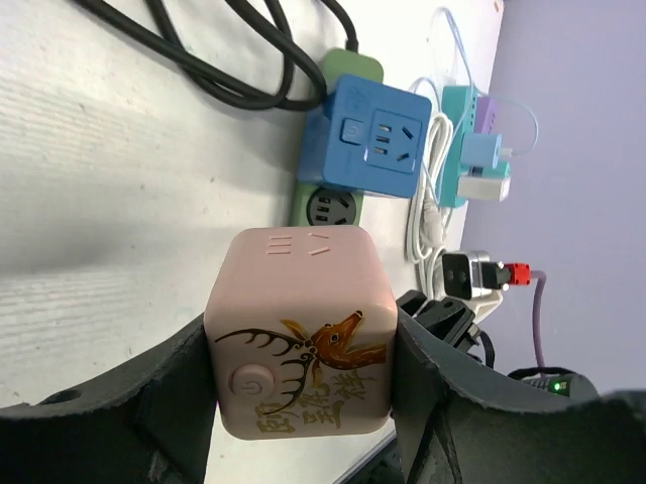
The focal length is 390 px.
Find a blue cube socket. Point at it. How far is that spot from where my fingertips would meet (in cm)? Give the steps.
Where the fingertips would meet: at (307, 310), depth ≈ 14.8 cm
Blue cube socket: at (364, 138), depth ≈ 23.4 cm
Ahead = object depth - fingertip depth = 23.4 - 14.8 = 8.6 cm
Right of the fingertips ≈ 2.9 cm
Down from the fingertips ≈ -8.8 cm
Straight-line distance = √(ahead² + right² + down²) = √(8.6² + 2.9² + (-8.8)²) = 12.6 cm
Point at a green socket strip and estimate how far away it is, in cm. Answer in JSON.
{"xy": [317, 206], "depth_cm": 28.5}
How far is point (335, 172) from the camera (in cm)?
23.2
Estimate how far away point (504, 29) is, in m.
0.716
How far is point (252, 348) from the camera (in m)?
0.108
